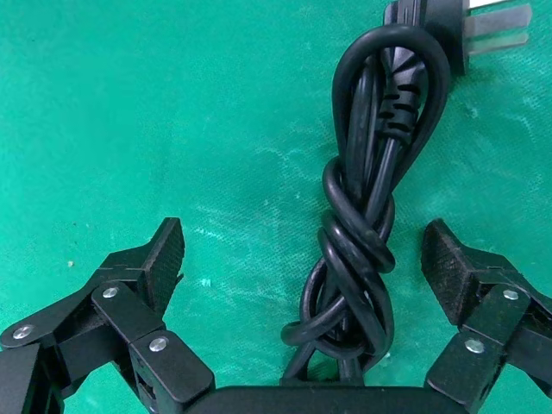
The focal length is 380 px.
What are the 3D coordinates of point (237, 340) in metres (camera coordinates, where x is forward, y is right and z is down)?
(0.169, -0.017, 0.060)

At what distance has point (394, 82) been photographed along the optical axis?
124mm

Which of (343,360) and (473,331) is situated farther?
(343,360)

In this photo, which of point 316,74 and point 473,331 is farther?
point 316,74

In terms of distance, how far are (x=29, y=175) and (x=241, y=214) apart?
0.340 feet

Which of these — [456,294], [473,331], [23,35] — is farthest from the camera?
[23,35]

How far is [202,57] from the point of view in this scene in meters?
0.154

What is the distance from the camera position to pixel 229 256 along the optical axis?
16.5 cm

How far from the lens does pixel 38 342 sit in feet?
0.295

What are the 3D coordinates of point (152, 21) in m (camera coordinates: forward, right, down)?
(0.155, -0.051, -0.077)

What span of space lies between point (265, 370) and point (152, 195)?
9.4cm

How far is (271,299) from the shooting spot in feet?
0.542

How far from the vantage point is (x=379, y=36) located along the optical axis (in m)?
0.113

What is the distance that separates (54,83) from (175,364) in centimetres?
14.7

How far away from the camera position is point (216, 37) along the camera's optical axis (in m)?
0.152

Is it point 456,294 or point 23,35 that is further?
point 23,35

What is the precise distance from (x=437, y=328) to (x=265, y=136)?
11.3 cm

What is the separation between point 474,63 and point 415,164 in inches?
1.76

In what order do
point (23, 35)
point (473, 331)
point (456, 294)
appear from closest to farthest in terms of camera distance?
point (473, 331) → point (456, 294) → point (23, 35)

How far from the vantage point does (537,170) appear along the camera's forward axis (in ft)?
0.487

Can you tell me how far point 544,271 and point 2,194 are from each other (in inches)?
9.78

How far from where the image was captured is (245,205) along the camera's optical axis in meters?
0.161

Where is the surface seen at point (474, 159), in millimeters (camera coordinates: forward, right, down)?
(152, 81, -20)
